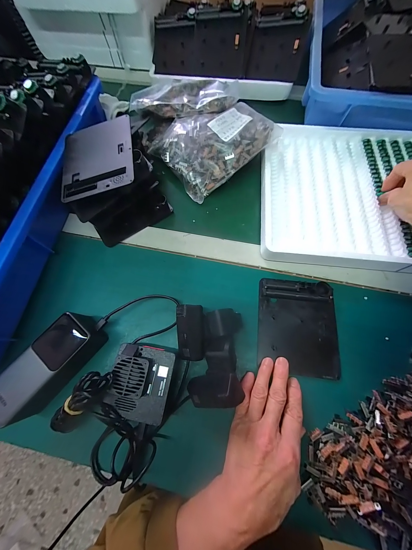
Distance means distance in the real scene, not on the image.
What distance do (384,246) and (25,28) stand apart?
3.117 feet

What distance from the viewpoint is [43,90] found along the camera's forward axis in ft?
0.99

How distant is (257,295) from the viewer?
11.85 inches

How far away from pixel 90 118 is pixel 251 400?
1.776 feet

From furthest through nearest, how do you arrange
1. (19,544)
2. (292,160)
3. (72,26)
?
(19,544) > (72,26) > (292,160)

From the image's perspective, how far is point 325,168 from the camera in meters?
0.37

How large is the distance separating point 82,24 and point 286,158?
0.58 metres

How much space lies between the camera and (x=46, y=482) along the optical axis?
32.82 inches

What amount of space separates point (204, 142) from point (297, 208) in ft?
0.66

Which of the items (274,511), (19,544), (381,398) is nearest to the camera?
(274,511)

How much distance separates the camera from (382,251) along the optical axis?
297 mm

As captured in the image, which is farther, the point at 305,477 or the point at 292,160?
the point at 292,160

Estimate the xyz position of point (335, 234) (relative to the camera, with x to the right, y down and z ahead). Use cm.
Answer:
(20.6, -6.5, 31.0)

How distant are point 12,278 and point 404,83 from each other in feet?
2.21

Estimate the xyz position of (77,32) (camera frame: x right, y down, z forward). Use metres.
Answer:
(-0.311, -0.588, 0.473)

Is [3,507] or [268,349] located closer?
[268,349]

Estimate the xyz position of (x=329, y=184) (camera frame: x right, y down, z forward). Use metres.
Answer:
(0.221, -0.161, 0.348)

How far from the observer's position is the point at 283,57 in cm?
42.0

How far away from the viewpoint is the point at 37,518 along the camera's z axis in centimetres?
79.3

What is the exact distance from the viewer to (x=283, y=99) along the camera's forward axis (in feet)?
1.45

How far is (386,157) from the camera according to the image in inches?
14.33

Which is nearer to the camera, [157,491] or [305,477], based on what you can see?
[305,477]

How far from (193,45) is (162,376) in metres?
0.66
